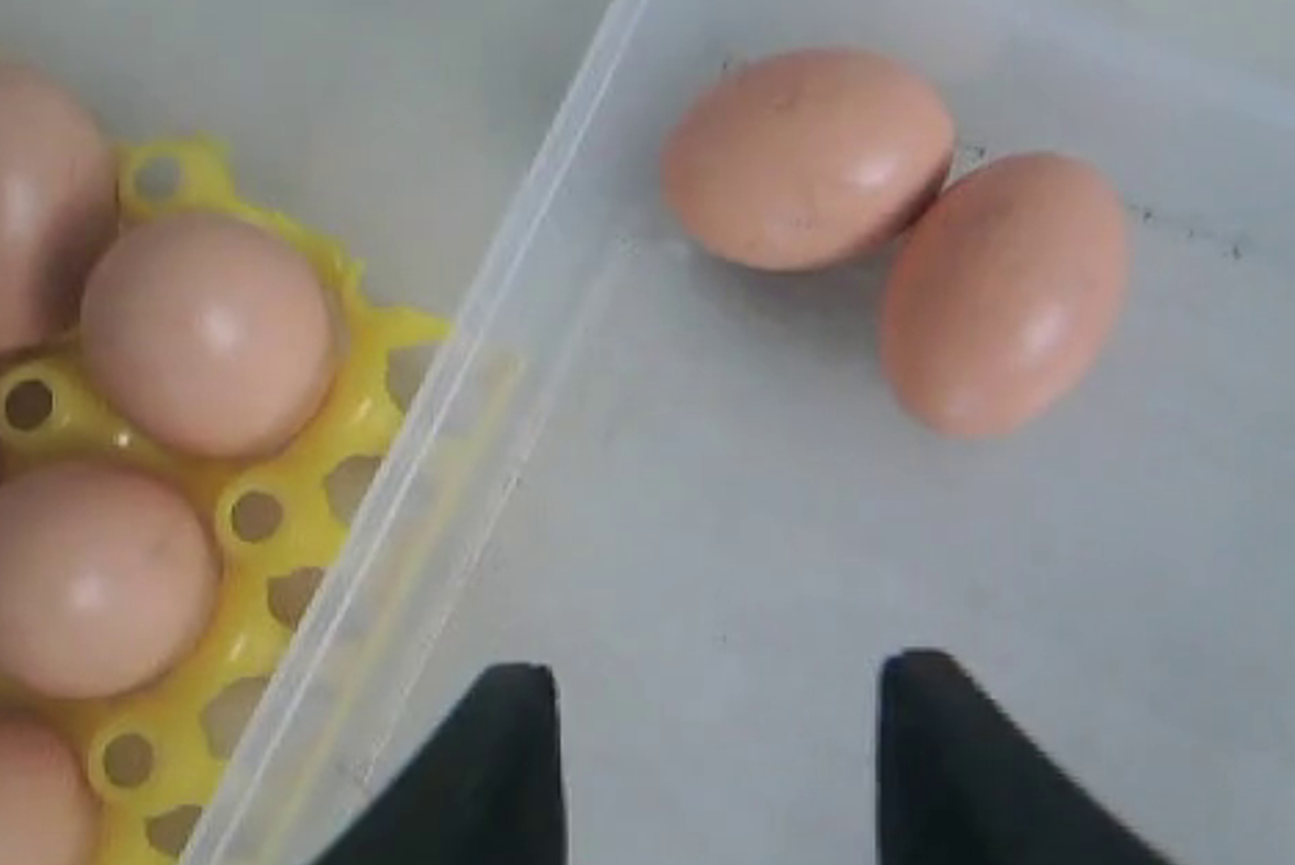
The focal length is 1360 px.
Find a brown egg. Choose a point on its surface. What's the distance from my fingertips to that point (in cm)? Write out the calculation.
Where the fingertips would meet: at (717, 764), depth ~ 12.0 cm
Brown egg: at (810, 156), depth ~ 25.4 cm
Forward = object depth - fingertip depth = 25.4 - 12.0 = 13.4 cm
Right of the fingertips ~ 1.9 cm
Down from the fingertips ~ -7.6 cm
Total distance = sqrt(forward**2 + right**2 + down**2) = sqrt(13.4**2 + 1.9**2 + (-7.6)**2) = 15.5 cm
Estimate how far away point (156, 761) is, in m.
0.246
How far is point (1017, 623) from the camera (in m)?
0.280
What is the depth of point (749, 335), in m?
0.294
